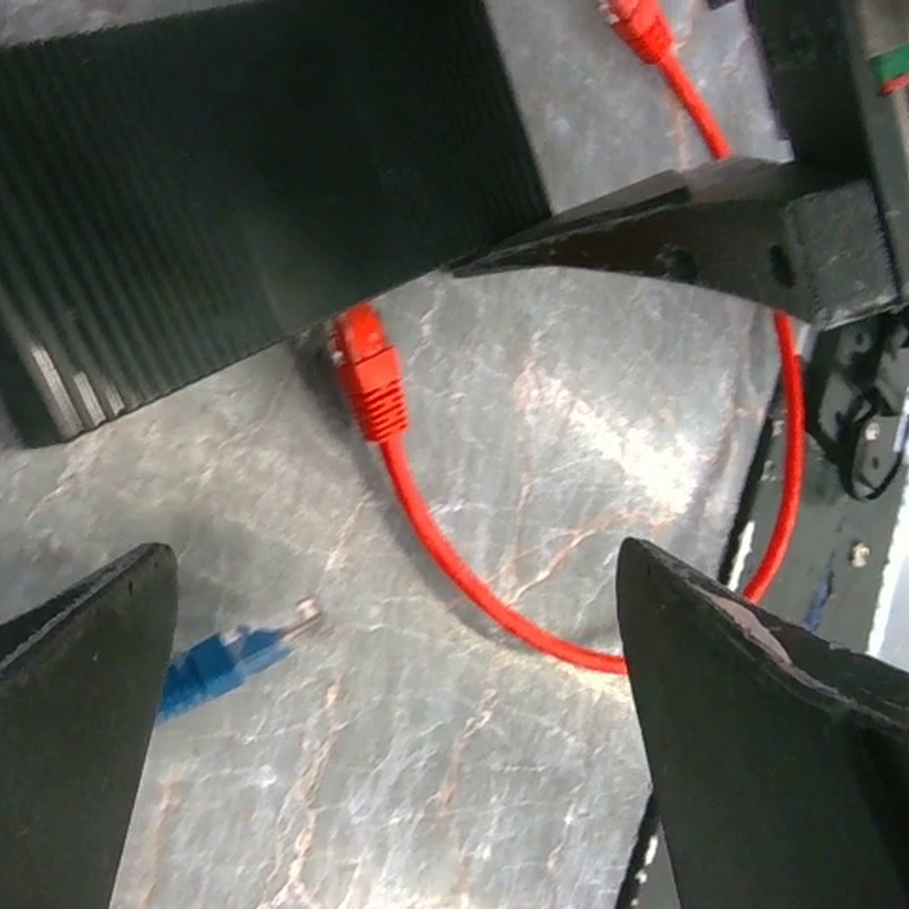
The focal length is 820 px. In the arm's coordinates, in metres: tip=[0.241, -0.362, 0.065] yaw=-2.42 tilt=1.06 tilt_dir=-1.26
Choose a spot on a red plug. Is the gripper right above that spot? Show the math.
Red plug: pixel (364, 355)
Where the gripper would land: (257, 545)
Gap right in the picture ≈ 0.020 m
Gap up in the picture ≈ 0.045 m
Picture right, in the arm's axes = (cos(yaw), sin(yaw)) = (cos(-2.42), sin(-2.42)) = (-0.751, -0.661)
Picture up, in the arm's axes = (-sin(yaw), cos(yaw)) = (0.661, -0.751)
Move = gap right · picture right + gap up · picture up = 0.020 · (-0.751, -0.661) + 0.045 · (0.661, -0.751) = (0.015, -0.047) m
Goal = tip + move = (0.241, -0.362) + (0.015, -0.047) = (0.256, -0.409) m
Length of the move = √(0.015² + (-0.047)²) = 0.049 m
Lined up (within 0.02 m)? 0.049 ≥ 0.02, so no
